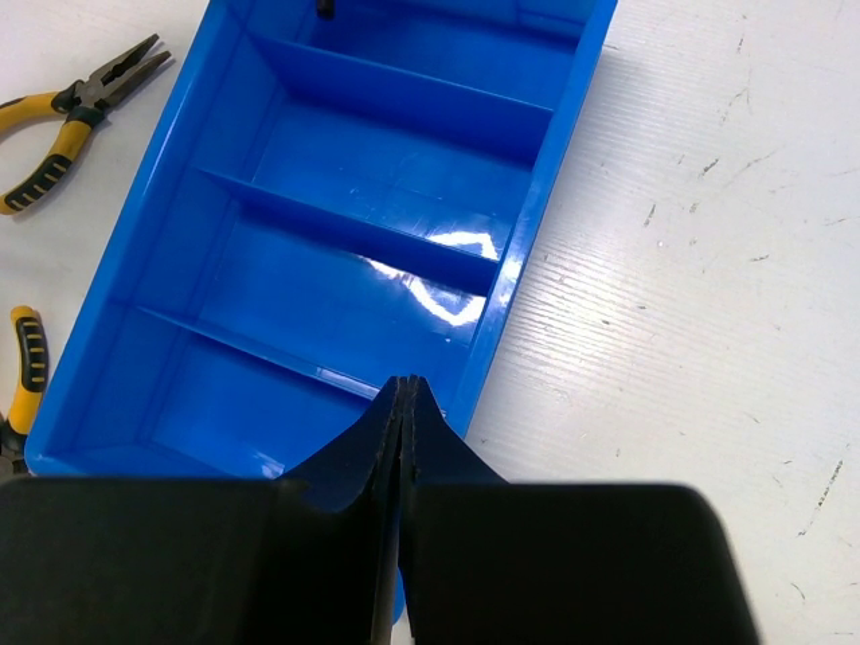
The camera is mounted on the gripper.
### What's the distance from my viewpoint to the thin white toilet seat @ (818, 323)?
not found

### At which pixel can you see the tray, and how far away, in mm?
(538, 202), 232 millimeters

